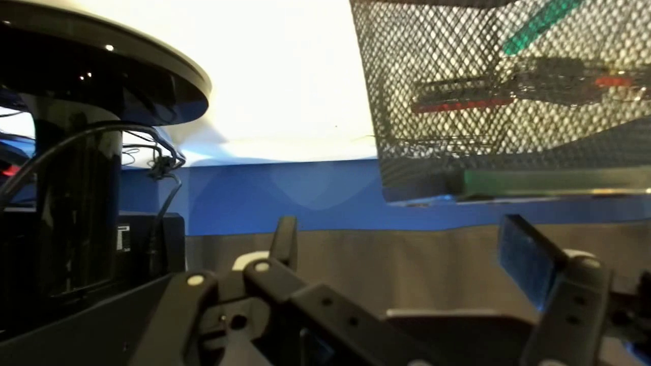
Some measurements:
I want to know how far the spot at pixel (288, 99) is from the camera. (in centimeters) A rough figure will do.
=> 35 centimeters.
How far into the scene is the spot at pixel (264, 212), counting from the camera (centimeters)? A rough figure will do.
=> 68 centimeters.
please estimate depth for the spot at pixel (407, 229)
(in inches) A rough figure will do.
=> 25 inches.
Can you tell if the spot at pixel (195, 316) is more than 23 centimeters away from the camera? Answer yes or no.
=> No.
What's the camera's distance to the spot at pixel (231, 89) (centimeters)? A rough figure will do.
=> 33 centimeters.
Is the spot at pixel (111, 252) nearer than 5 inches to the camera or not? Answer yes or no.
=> No.
